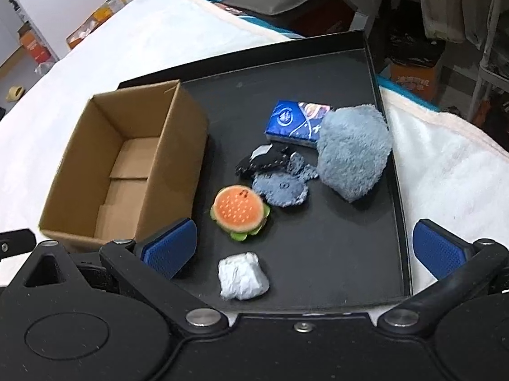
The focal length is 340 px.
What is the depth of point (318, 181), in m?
0.357
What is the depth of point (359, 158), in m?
0.290
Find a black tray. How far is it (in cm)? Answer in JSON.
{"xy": [328, 254], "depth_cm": 31.1}
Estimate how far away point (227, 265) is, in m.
0.293
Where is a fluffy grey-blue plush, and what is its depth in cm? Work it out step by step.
Position in the image: (356, 141)
Endpoints: (354, 107), (354, 200)
Span in the image = 200 - 107 = 93 px
Real span ≈ 8.8 cm
Depth = focal length · real span / span in the image = 340 · 8.8 / 93 = 32.2 cm
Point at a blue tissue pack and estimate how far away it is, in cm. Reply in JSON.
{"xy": [293, 121], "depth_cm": 38.3}
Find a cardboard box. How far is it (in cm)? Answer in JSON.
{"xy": [127, 176], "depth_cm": 39.7}
